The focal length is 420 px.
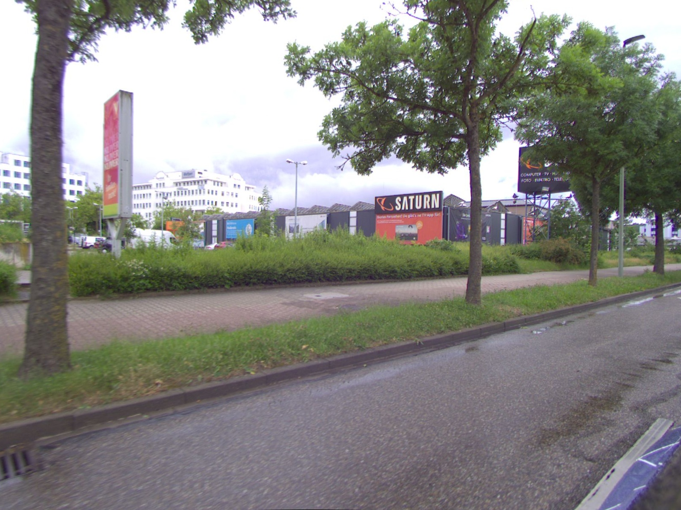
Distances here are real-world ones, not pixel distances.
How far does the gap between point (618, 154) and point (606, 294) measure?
4568 mm

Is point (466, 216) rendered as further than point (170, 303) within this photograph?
Yes

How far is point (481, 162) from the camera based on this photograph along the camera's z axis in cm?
1205

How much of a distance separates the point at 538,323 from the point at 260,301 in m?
6.45

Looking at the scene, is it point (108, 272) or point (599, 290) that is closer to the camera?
point (108, 272)

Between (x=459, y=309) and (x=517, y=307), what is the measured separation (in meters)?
2.00

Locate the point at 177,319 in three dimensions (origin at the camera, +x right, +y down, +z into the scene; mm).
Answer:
(-3044, 1155, 7701)

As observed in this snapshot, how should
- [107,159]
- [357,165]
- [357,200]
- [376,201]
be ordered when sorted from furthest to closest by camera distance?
[357,200] → [376,201] → [357,165] → [107,159]

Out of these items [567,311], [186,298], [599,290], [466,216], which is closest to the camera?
[186,298]

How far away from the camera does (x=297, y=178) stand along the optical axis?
2604 centimetres

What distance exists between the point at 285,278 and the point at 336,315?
5843 mm

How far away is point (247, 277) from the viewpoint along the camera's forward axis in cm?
1236

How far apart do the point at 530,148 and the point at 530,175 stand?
1979 centimetres

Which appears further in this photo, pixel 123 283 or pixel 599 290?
pixel 599 290

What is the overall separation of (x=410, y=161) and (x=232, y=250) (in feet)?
20.1

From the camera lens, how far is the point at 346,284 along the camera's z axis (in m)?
14.4

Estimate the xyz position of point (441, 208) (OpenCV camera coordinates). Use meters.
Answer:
(8.77, -3.91, 37.69)

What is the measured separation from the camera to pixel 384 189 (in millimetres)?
43437

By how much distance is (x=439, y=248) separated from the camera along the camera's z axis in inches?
828

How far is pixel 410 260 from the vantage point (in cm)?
1785

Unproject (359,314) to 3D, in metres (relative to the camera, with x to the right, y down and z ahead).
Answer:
(0.32, 1.03, 7.66)

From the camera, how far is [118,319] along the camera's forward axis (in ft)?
24.4

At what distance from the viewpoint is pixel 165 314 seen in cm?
810
